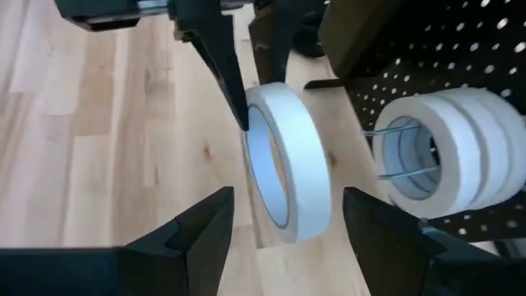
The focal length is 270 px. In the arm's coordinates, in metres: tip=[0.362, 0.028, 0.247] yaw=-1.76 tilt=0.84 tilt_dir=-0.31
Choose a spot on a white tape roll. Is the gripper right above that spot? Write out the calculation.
White tape roll: pixel (298, 209)
Spot straight below the gripper: (245, 255)
Gap right in the image ≈ 0.009 m
Gap up in the image ≈ 0.000 m
Image right, in the arm's axes = (cos(yaw), sin(yaw)) = (cos(-1.76), sin(-1.76)) = (-0.188, -0.982)
Image up, in the arm's axes = (-sin(yaw), cos(yaw)) = (0.982, -0.188)
Move = gap right × image right + gap up × image up = 0.009 × (-0.188, -0.982) + 0.000 × (0.982, -0.188) = (-0.002, -0.009) m
New position = tip + move = (0.362, 0.028) + (-0.002, -0.009) = (0.360, 0.019) m
Length of the move = √((-0.002)² + (-0.009)²) = 0.009 m
Lined up (within 0.02 m)? 0.009 < 0.02, so yes
